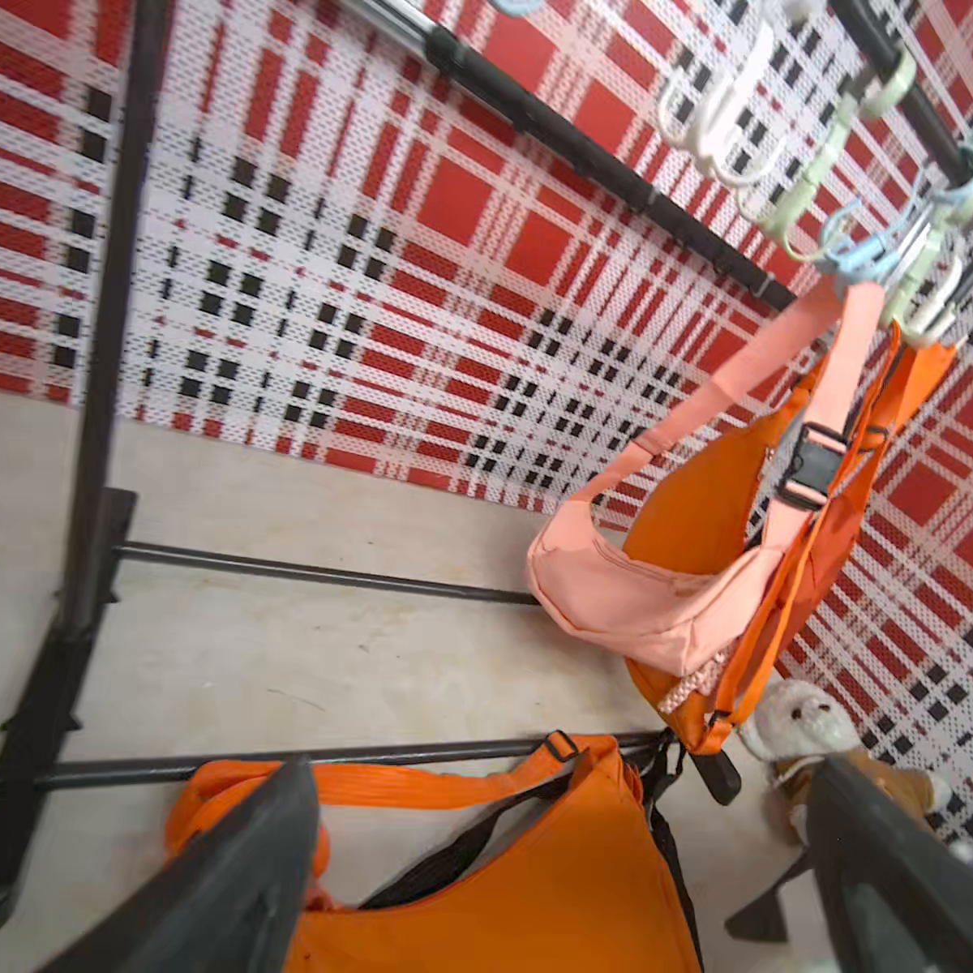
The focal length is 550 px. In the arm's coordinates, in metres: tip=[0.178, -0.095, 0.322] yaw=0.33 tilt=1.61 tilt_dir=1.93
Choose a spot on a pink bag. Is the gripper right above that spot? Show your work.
Pink bag: at (662, 616)
Going straight down, the gripper lands: below the image
Error right in the image: about 0.192 m
Error up in the image: about 0.350 m
Image right, in the arm's axes = (cos(yaw), sin(yaw)) = (cos(0.33), sin(0.33)) = (0.946, 0.324)
Image up, in the arm's axes = (-sin(yaw), cos(yaw)) = (-0.324, 0.946)
Move = error right * image right + error up * image up = 0.192 * (0.946, 0.324) + 0.350 * (-0.324, 0.946) = (0.068, 0.393) m
Target = tip + move = (0.178, -0.095) + (0.068, 0.393) = (0.246, 0.298) m
Length of the move = sqrt(0.068^2 + 0.393^2) = 0.399 m
Lined up (within 0.02 m)? 0.399 >= 0.02, so no
